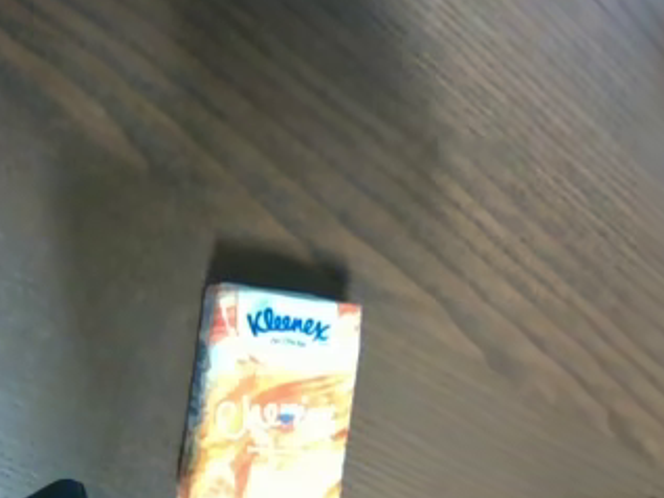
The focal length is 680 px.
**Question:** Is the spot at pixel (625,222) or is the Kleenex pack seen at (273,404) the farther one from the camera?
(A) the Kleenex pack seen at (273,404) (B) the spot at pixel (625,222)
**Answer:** B

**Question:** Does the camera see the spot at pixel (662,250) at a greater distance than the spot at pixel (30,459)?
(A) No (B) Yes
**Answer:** B

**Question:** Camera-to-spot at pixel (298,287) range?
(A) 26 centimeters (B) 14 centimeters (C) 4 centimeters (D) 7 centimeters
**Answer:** A

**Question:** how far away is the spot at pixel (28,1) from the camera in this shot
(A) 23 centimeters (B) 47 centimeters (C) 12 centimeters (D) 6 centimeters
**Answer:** A

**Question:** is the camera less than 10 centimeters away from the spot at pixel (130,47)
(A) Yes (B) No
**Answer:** B

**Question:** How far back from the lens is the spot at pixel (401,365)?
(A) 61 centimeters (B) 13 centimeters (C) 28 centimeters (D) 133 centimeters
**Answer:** C

